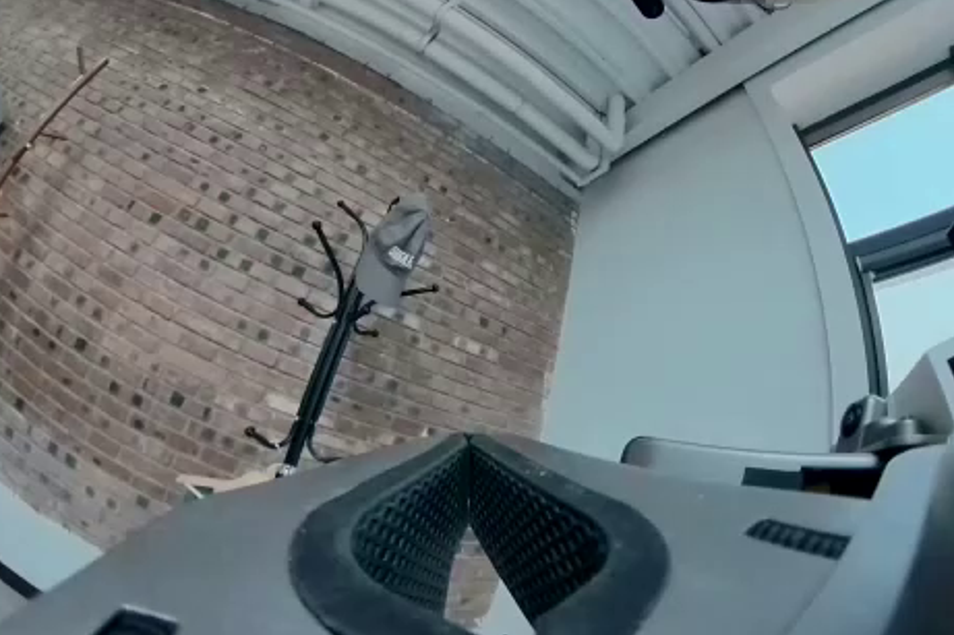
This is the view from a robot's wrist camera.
Can the hand, opened 0.2 meters, get around the grey cap? Write 1 for yes and 0 for no. Answer: 1
What's the real length of the grey cap, longest dimension, in meters? Reply in plain English. Answer: In the real world, the longest dimension of the grey cap is about 0.26 meters.
I'd like the distance from the camera to the grey cap. Give it in meters. Reply in plain English. Answer: Seen from the camera, the grey cap lies at a depth of 0.67 meters.
